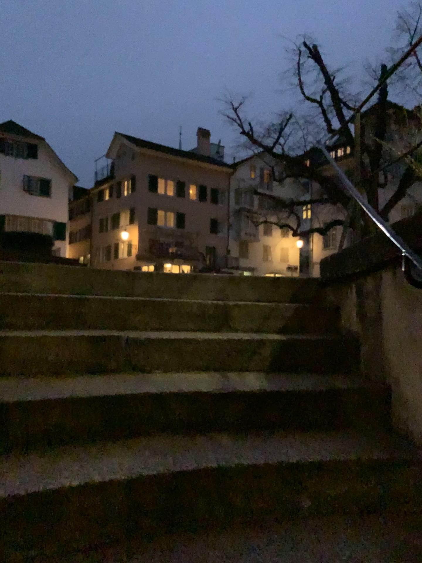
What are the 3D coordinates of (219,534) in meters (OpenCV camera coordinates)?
(0.03, 0.76, 1.38)

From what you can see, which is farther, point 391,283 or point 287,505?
point 391,283

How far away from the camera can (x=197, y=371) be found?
78.9 inches

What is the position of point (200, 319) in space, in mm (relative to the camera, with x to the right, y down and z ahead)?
(-52, 225, 2434)

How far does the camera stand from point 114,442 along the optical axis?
1.64m

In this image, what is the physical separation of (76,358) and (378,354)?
1263 mm

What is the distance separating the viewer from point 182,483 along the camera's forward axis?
1.38 m

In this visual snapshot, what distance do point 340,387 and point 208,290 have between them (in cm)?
104

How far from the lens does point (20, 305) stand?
81.4 inches

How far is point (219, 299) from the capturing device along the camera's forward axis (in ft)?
8.77

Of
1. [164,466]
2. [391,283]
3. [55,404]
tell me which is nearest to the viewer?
[164,466]

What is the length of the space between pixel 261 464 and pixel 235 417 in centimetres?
31

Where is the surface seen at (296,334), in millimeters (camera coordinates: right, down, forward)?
(445, 303, 2422)

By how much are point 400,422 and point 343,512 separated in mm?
496

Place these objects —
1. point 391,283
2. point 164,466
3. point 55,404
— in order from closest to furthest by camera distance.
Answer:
point 164,466 → point 55,404 → point 391,283

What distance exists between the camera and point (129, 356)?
1.99 meters

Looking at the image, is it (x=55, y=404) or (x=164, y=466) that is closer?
(x=164, y=466)

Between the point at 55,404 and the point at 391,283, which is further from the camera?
the point at 391,283

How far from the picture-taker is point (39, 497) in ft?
3.94

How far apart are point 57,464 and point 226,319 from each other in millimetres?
1256

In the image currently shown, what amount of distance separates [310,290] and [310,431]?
3.85 feet

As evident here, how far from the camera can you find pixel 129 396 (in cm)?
166

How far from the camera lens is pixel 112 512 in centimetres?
131
